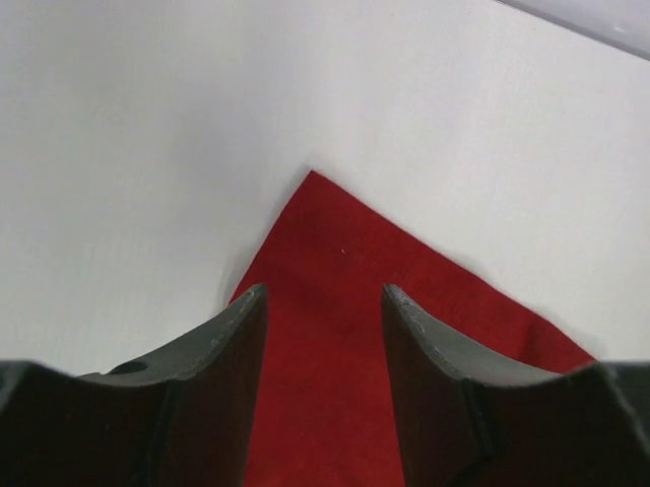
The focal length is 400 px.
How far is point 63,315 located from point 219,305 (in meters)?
0.067

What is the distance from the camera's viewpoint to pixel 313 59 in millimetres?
172

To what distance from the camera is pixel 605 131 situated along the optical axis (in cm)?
18.8

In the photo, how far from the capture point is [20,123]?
16.3 cm

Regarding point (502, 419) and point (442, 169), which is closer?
point (502, 419)

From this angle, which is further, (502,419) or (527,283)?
(527,283)

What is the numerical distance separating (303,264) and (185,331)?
0.199ft

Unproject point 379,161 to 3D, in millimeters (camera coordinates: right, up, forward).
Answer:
(23, 38, 178)

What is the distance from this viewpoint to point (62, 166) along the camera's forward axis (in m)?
0.166

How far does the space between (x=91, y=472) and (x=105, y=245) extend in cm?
14.7

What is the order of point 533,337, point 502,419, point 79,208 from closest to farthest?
point 502,419, point 79,208, point 533,337

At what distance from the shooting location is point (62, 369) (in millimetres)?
173

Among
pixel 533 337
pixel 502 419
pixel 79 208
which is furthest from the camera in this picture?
pixel 533 337

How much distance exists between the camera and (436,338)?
0.302ft

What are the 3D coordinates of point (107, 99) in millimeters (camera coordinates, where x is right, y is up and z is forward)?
(-93, 62, 166)

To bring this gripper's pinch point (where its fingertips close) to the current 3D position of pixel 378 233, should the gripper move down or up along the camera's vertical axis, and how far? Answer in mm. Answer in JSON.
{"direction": "up", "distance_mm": 24}

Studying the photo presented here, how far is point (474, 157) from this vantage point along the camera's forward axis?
183 mm

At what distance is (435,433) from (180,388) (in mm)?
48

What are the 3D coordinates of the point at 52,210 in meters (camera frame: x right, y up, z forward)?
(-0.118, 0.015, 0.168)

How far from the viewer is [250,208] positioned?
17.5cm

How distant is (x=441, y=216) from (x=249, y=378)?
11.6 centimetres

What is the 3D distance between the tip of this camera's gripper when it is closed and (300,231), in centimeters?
3.8

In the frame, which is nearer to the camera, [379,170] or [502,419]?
[502,419]

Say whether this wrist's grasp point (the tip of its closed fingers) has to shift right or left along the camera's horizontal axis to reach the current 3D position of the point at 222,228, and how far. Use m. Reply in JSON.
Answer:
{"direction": "left", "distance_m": 0.045}

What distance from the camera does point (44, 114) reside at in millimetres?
164

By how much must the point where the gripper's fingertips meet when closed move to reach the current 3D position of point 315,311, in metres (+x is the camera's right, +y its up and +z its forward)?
(-0.004, -0.012, 0.031)

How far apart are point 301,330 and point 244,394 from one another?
77 millimetres
